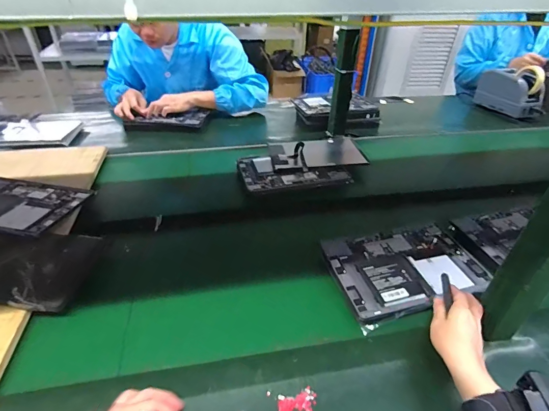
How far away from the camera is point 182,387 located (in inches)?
16.55

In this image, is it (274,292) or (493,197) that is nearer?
(274,292)

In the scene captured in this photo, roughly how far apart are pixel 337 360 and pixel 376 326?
7.9 centimetres

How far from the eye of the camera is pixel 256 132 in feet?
3.907

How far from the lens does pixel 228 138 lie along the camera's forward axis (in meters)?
1.084

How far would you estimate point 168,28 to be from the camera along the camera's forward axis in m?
1.049

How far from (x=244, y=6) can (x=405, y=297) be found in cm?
46.7

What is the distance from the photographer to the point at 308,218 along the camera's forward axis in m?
0.851

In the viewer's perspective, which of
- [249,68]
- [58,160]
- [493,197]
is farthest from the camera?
[249,68]

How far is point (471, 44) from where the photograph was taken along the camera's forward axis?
4.989ft

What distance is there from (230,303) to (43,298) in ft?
0.921

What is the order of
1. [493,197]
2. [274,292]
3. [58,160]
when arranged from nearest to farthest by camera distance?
[274,292]
[493,197]
[58,160]

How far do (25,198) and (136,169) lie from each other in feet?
1.001

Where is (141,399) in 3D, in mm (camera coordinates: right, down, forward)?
(-147, 215, 370)

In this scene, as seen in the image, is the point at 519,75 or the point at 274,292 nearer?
the point at 274,292

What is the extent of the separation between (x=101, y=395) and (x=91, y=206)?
0.484 m

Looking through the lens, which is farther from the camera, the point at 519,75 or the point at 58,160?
the point at 519,75

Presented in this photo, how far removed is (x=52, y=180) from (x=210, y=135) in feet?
1.439

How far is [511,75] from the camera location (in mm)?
1198

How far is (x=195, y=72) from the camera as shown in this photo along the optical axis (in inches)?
47.25

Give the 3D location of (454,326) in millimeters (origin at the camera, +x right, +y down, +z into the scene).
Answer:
(225, 152, 418)

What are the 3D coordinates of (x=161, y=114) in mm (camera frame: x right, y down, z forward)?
(-361, -291, 1064)

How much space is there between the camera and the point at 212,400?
0.411 meters
